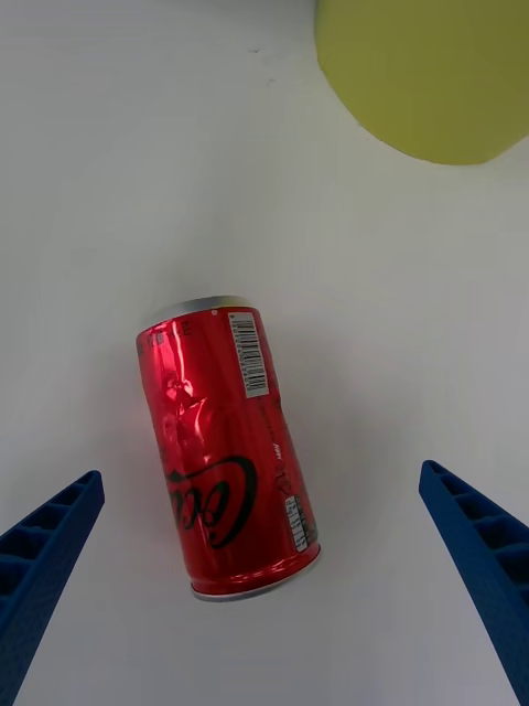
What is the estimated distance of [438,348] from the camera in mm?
232

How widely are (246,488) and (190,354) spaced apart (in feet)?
0.163

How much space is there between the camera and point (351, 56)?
23.1 cm

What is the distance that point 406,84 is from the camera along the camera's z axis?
0.712 ft

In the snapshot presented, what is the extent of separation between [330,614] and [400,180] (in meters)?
0.230

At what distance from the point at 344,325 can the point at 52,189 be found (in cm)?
15.7

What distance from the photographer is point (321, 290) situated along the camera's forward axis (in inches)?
8.82

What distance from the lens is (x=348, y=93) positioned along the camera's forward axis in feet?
0.801

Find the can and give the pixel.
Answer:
(227,442)

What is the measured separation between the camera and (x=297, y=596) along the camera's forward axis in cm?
19.2

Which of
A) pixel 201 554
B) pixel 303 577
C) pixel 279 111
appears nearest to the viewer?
pixel 201 554

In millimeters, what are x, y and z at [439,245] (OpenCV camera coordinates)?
(102, -63, 245)

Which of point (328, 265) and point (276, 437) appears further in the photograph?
point (328, 265)

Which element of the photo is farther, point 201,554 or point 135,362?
point 135,362

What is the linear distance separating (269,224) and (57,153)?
0.109 meters

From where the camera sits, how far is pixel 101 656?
0.563 ft

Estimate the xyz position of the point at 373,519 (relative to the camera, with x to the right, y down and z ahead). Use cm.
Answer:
(5.4, 7.8, 20.6)

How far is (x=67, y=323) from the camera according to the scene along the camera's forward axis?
19.4cm
